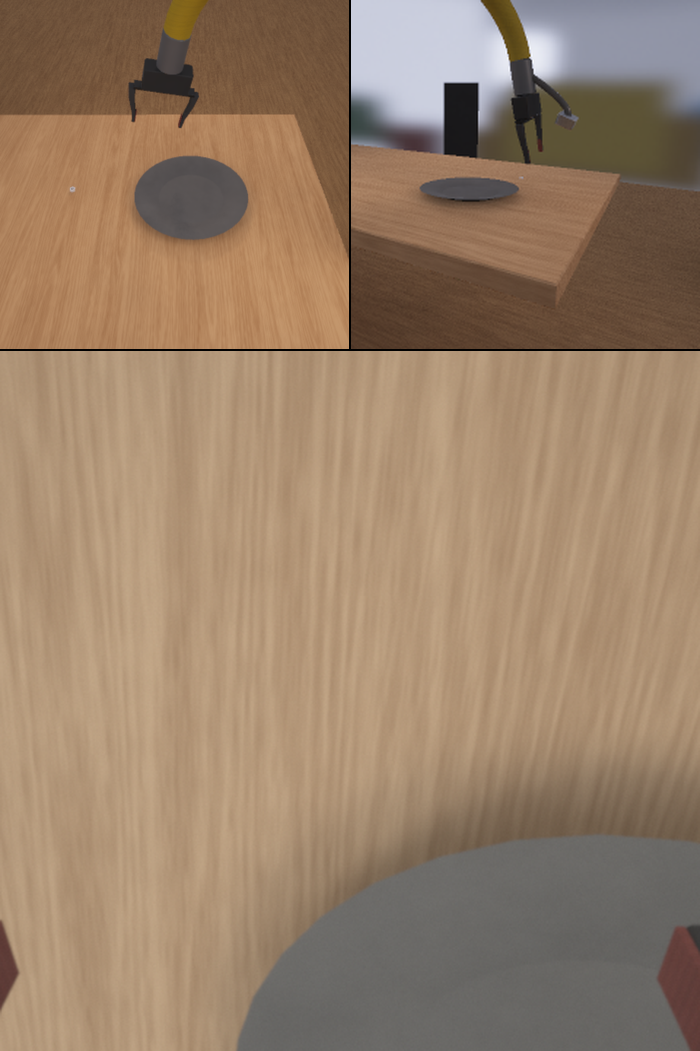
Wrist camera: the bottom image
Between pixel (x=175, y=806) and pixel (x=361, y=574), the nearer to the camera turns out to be pixel (x=361, y=574).
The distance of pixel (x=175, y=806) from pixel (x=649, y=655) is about 132mm.
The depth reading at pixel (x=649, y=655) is 156mm.
